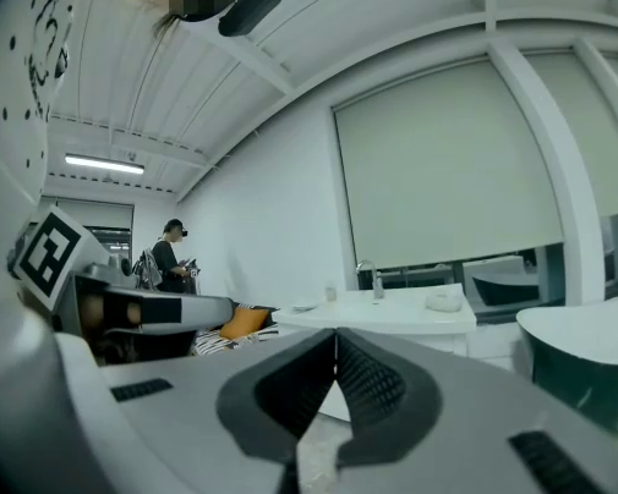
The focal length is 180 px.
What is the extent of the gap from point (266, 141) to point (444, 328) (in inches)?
50.07

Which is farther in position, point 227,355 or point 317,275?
point 317,275

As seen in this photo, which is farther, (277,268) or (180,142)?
(180,142)

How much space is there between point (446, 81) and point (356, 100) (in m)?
0.469

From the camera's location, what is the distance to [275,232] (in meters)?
1.092

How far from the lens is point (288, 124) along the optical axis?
3.234 ft

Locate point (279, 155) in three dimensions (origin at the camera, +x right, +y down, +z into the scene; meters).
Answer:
(-0.189, -0.546, 1.043)

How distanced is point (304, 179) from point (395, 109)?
605 mm

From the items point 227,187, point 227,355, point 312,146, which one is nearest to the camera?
point 227,355

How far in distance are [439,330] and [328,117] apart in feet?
3.445

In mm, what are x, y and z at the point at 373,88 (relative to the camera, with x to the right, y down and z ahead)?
(309, -821, 718)

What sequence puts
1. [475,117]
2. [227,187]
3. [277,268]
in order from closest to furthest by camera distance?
[475,117], [277,268], [227,187]

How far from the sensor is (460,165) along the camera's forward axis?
61.3cm

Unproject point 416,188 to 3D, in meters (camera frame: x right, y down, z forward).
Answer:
(0.498, -0.271, 0.739)

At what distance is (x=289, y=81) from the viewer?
34.96 inches

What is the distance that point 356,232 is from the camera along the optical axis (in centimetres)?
92.6

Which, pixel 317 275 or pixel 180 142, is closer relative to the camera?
pixel 317 275

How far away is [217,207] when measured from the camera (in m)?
1.345

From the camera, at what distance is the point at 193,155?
124.9cm

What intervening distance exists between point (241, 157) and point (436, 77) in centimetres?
126.4

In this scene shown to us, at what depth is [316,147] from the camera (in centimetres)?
92.5

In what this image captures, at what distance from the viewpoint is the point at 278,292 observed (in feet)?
3.638

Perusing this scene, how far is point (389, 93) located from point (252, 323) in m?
1.258
